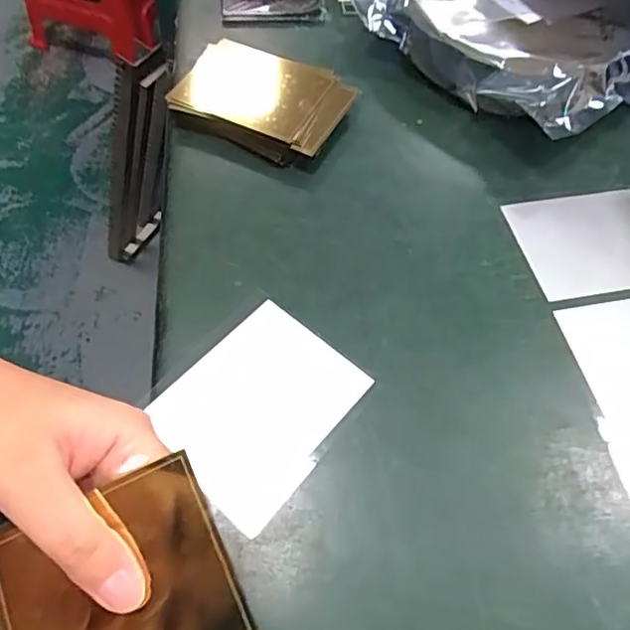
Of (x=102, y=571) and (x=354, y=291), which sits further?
(x=354, y=291)

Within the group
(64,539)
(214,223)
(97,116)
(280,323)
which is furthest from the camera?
(97,116)

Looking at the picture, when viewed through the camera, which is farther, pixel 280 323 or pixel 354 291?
pixel 280 323

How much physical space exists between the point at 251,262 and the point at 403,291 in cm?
9.4

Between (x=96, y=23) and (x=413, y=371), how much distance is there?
1633 millimetres

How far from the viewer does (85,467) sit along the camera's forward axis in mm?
214

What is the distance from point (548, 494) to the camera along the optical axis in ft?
0.902

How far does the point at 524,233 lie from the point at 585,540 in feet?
0.621

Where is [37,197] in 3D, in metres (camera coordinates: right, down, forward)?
(-0.681, -0.289, 1.370)

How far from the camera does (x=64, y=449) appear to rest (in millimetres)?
211

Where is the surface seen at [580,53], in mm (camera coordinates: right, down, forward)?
(191, -188, 402)

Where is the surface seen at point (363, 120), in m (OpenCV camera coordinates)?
(0.037, -0.149, 0.430)

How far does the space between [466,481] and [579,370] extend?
0.096 m

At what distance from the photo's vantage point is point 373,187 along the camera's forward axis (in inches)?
14.79

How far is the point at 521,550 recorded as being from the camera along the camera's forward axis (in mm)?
263

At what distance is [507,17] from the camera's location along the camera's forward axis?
0.427 metres

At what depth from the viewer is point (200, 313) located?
32.2cm

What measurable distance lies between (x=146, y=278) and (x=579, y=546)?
1.135m

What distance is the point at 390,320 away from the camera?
0.328m

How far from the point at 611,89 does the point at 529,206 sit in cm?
12.0

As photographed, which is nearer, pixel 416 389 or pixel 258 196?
pixel 416 389

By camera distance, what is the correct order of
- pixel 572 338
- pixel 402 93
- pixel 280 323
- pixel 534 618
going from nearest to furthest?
pixel 534 618, pixel 572 338, pixel 402 93, pixel 280 323

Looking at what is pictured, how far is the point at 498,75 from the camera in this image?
0.402 metres
